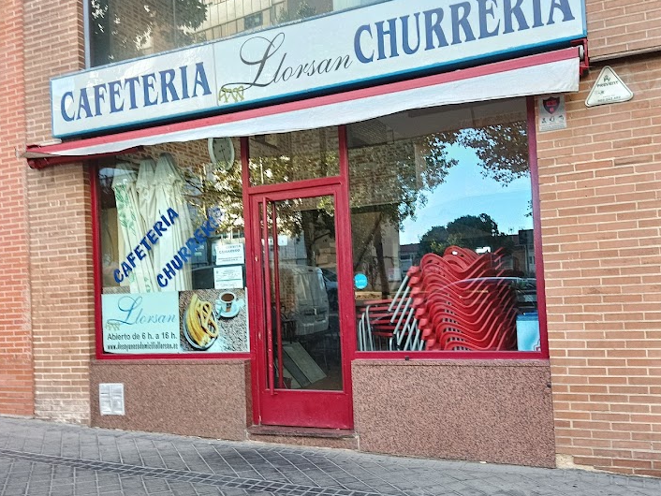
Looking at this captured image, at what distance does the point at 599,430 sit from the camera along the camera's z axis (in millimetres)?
4315

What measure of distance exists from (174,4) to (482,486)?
18.6ft

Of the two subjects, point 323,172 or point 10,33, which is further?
point 10,33

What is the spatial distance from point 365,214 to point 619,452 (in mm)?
2749

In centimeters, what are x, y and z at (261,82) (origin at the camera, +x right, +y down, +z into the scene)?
(-62, -149, 551)

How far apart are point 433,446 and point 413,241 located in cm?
174

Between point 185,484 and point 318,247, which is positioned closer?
point 185,484

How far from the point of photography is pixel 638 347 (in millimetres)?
4244

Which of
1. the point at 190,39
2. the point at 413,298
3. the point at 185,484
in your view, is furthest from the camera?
the point at 190,39

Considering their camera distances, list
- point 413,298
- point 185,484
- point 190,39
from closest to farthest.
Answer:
point 185,484
point 413,298
point 190,39

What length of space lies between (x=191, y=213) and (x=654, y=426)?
462cm

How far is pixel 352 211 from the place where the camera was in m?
5.43

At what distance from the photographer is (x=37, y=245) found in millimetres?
6625

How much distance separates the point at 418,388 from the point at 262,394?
158 centimetres

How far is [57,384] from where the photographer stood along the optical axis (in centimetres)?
646

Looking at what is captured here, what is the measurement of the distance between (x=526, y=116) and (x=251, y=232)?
269 centimetres

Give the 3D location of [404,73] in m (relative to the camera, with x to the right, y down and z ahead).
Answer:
(0.61, -1.41, 4.92)

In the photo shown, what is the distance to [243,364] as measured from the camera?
5.66 meters

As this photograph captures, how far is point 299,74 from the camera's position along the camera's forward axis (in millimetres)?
5328

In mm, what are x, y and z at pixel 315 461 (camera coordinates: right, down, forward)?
(-125, 1750, 4911)

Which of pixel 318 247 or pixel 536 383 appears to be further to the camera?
pixel 318 247

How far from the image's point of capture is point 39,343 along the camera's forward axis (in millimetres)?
6568

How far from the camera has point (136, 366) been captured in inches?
241
